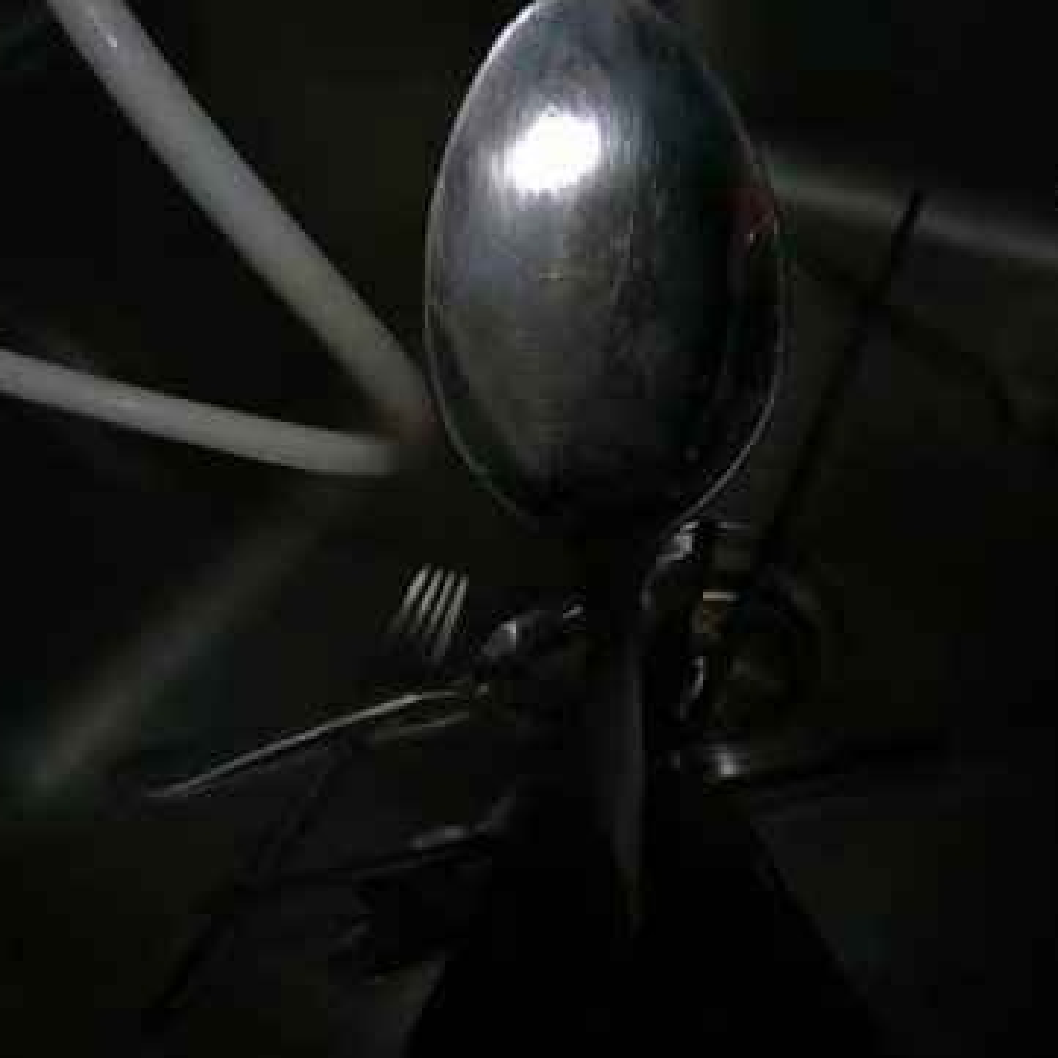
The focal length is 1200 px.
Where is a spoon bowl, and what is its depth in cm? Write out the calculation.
Pixel: (608, 247)
Edges: (425, 247), (780, 264)
Size in pixels = √((780 − 425)² + (264 − 247)²) = 355 px
Real size ≈ 3.7 cm
Depth = focal length × real size ÷ size in pixels = 1200 × 3.7 ÷ 355 = 12.5 cm
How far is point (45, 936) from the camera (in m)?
0.337
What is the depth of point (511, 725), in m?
0.374
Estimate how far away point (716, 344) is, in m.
0.120
